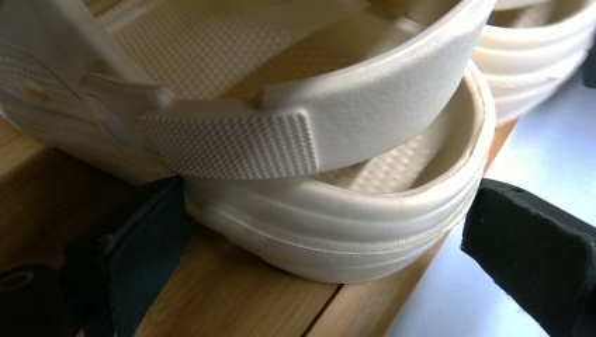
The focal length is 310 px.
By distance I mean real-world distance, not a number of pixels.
point [134, 93] → point [376, 226] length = 0.06 m.
point [267, 204] observed depth = 0.08 m.
distance from point [17, 73] to point [547, 323] = 0.15 m.
